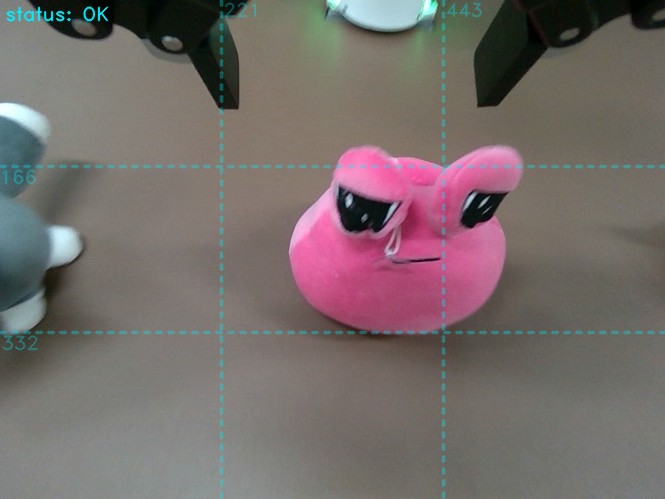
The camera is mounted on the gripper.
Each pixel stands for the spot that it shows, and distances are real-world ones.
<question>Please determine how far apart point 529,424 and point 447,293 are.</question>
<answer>Best guess: 0.153 metres.</answer>
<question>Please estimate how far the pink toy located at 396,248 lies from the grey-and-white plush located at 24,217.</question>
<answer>approx 0.335 metres</answer>
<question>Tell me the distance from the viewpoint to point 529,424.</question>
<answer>Estimated at 0.350 metres.</answer>
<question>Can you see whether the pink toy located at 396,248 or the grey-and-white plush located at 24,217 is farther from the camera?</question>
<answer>The grey-and-white plush is further.</answer>
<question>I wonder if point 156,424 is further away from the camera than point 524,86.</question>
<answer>No.</answer>
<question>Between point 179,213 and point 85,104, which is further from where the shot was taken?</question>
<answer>Point 85,104, it's more distant.</answer>
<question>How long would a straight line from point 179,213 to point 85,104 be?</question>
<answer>Around 0.233 metres.</answer>
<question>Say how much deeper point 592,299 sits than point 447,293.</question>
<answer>by 0.112 metres</answer>
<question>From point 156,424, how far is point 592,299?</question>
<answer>Straight line: 0.440 metres.</answer>
